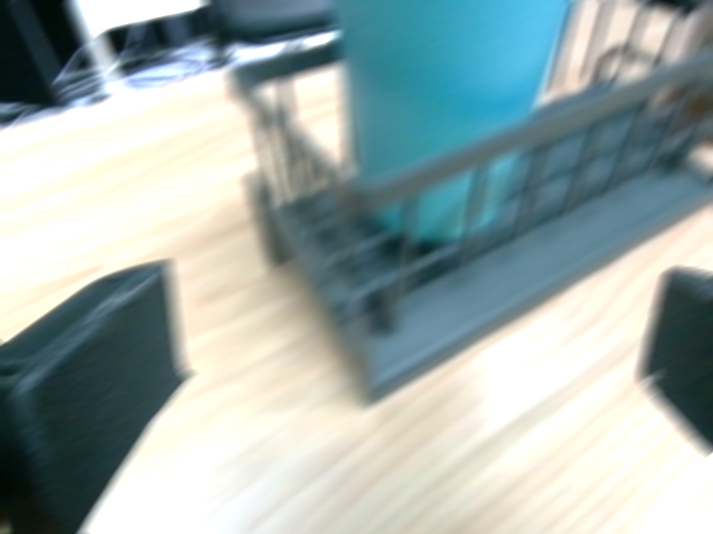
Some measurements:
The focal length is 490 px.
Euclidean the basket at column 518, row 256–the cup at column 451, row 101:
4.0 inches
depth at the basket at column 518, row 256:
8.6 inches
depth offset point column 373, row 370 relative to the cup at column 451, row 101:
1.8 inches
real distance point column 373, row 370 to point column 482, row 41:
4.6 inches
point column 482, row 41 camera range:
4.9 inches
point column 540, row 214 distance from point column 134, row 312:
7.9 inches
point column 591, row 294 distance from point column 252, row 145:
9.1 inches
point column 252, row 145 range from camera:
13.0 inches
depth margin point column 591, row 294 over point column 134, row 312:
5.9 inches
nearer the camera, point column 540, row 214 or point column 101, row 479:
Point column 101, row 479
